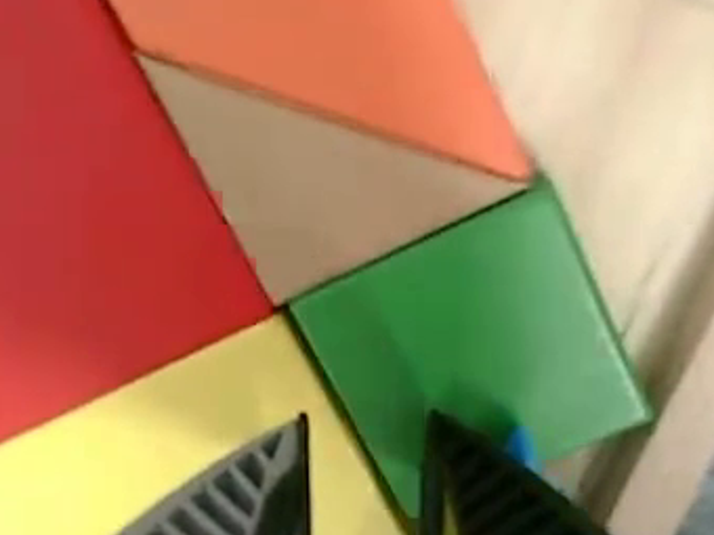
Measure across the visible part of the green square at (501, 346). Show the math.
Actual size: about 3.2 cm
Edges: (351, 420), (600, 298)
Size in pixels = sqrt((600 - 351)^2 + (420 - 298)^2) = 277 px
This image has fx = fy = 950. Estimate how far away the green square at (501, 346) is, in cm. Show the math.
Distance = focal length * actual size / size in pixels = 950 * 3.2 / 277 = 11.0 cm
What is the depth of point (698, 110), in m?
0.099
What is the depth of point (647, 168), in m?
0.102
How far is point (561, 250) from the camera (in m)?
0.104
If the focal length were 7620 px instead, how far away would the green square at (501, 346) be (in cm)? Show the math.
Distance = focal length * actual size / size in pixels = 7620 * 3.2 / 277 = 88.0 cm
